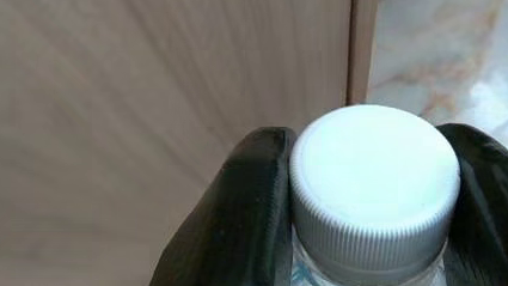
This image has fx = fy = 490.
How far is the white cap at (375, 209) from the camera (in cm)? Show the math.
Physical span ≈ 3.2 cm
Endpoints: (375, 105), (375, 285)
Span in the image = 285 − 105 = 180 px
Depth = focal length × physical span ÷ span in the image = 490 × 3.2 ÷ 180 = 8.7 cm
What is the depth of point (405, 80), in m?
0.862
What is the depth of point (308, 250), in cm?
8.3
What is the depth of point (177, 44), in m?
0.249
